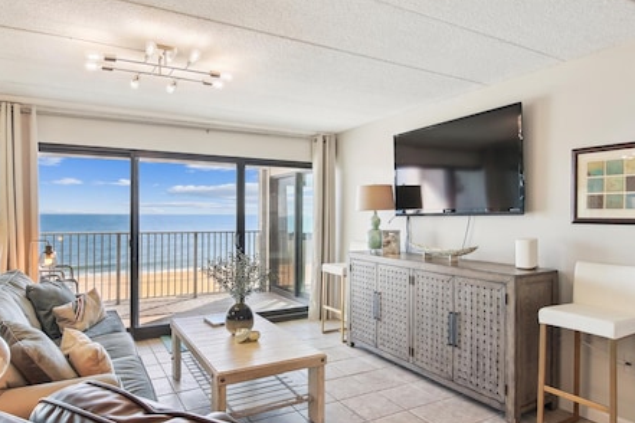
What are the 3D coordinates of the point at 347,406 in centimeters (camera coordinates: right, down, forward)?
(20, 134, 276)

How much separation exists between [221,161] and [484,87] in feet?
8.96

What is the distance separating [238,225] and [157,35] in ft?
8.52

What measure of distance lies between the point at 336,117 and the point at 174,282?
3.31 metres

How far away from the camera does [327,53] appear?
8.80 feet

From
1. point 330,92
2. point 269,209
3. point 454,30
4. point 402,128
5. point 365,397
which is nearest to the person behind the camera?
point 454,30

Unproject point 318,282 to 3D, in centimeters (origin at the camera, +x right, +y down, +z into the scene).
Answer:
(0, 88, 501)

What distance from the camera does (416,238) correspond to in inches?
160

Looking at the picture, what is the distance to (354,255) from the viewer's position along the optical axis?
3.99 meters

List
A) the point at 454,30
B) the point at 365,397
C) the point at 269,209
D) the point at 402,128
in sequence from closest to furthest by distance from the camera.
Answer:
the point at 454,30
the point at 365,397
the point at 402,128
the point at 269,209

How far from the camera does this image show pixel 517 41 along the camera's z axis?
255cm

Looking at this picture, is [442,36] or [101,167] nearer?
[442,36]

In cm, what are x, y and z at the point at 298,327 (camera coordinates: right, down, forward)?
(-23, 136, 474)

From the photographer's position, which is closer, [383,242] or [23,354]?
[23,354]

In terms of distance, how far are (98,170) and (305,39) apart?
4.46 m

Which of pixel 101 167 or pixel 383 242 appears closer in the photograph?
pixel 383 242

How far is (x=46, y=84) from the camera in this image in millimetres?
3160

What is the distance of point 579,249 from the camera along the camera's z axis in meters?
2.81

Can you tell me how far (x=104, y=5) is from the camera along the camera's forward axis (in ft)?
6.58

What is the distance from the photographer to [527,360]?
105 inches

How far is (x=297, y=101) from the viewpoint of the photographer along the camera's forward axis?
375cm

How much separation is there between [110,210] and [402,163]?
3.64m

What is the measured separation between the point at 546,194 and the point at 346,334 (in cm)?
233
